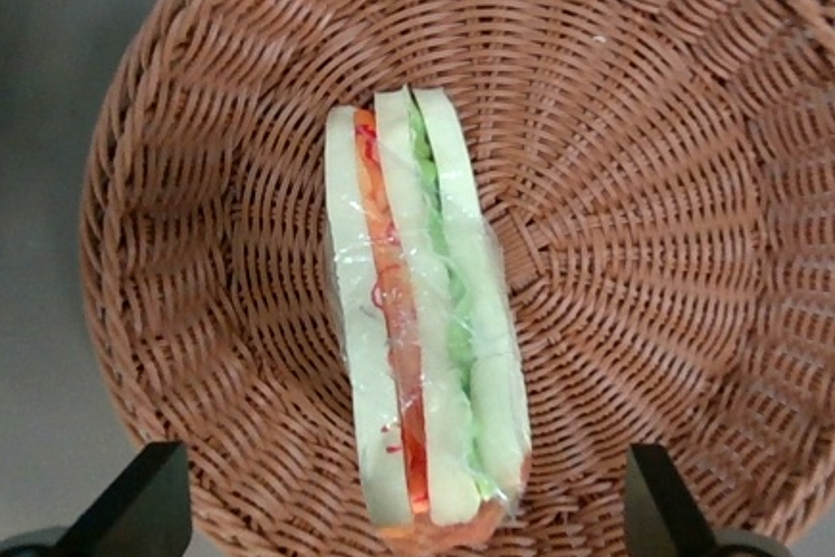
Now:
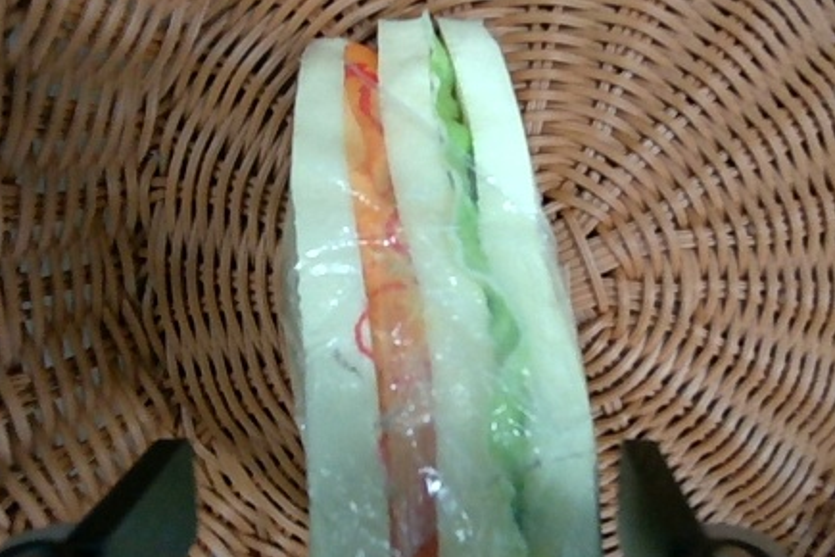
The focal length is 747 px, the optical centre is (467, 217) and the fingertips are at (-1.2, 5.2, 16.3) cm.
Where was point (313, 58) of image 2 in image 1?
[334, 123]
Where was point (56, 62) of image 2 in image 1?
[171, 138]
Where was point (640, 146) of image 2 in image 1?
[557, 161]
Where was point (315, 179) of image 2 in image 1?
[341, 205]
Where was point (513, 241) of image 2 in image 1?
[464, 235]
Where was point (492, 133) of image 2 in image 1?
[450, 167]
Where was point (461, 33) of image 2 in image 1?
[429, 99]
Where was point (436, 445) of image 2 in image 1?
[420, 354]
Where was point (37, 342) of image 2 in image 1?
[170, 318]
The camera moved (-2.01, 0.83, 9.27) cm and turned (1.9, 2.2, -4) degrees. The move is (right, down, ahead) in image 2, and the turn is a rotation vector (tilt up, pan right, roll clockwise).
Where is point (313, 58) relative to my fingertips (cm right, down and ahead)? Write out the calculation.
In image 1: (334, 123)
Lens distortion: small
Without the rotation = (334, 123) rotated by (-1.9, -2.2, 4) degrees = (311, 137)
Parallax in y = 137 - 58 = 79 px
Pixels from centre = 137 - 217 = -80 px
Depth = (focal length * move down - pixels from centre * move ahead) / parallax = (747 * 0.83 - (-80) * 9.27) / 79 = (620.01 - (-741.6)) / 79 = 1361.61 / 79 = 17.2 cm
Right of the camera = (x - centre x) * depth / focal length = (313 - 467) * 17.2 / 747 = -3.5 cm
Down from the camera = (y - centre y) * depth / focal length = (58 - 217) * 17.2 / 747 = -3.7 cm
Offset = (right, down, depth) - fingertips = (-3.5, -3.7, 17.2) - (-1.2, 5.2, 16.3) = (-2.3, -8.9, 0.9) cm
If I closed now, would that point be between the fingertips? no
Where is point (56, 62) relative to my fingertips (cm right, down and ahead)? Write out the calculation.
In image 1: (171, 138)
Lens distortion: small
Without the rotation = (171, 138) rotated by (-1.9, -2.2, 4) degrees = (144, 140)
Parallax in x = 144 - 56 = 88 px
Pixels from centre = 144 - 467 = -323 px
Depth = (focal length * move right - pixels from centre * move ahead) / parallax = (747 * (-2.01) - (-323) * 9.27) / 88 = (-1501.47 - (-2994.21)) / 88 = 1492.74 / 88 = 17.0 cm
Right of the camera = (x - centre x) * depth / focal length = (56 - 467) * 17.0 / 747 = -9.4 cm
Down from the camera = (y - centre y) * depth / focal length = (62 - 217) * 17.0 / 747 = -3.5 cm
Offset = (right, down, depth) - fingertips = (-9.4, -3.5, 17.0) - (-1.2, 5.2, 16.3) = (-8.2, -8.7, 0.7) cm
If I closed now, would that point be between the fingertips? no
